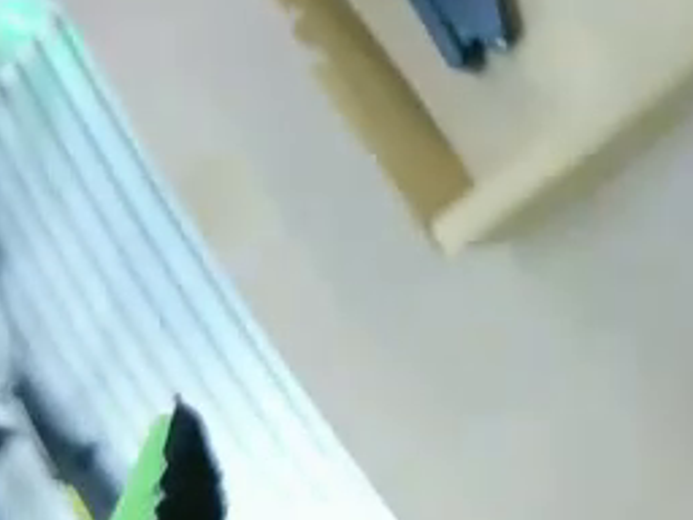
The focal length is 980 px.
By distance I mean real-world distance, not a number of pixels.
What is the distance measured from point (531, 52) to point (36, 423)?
576 mm

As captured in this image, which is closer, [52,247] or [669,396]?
[669,396]

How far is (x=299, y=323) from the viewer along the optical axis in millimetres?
532

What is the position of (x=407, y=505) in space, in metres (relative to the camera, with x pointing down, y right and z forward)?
(0.130, 0.030, 0.514)

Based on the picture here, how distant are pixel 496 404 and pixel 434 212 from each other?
122mm

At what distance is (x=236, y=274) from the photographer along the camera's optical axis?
0.547m

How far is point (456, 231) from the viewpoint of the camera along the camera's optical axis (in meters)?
0.382

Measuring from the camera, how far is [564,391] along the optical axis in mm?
463

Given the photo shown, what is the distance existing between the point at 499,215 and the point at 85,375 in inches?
20.53

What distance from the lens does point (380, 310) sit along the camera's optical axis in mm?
506

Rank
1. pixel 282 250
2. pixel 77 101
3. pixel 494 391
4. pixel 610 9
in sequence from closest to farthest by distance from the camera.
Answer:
pixel 610 9 < pixel 494 391 < pixel 282 250 < pixel 77 101

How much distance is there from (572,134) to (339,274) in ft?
0.627

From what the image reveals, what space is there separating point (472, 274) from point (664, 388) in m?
0.108

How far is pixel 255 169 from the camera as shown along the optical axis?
0.533 m

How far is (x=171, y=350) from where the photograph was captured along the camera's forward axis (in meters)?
0.752

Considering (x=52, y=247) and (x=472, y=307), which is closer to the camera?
(x=472, y=307)

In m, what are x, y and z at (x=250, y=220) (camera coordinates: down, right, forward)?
(-0.021, -0.053, 0.538)

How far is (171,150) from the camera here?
1.833ft

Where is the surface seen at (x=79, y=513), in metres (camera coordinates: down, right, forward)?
(0.213, -0.224, 0.791)

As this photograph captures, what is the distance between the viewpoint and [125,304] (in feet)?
2.527

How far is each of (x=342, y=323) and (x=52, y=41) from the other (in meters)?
0.409

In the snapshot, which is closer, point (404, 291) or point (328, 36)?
point (328, 36)

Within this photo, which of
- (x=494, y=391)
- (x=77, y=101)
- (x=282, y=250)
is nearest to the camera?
(x=494, y=391)
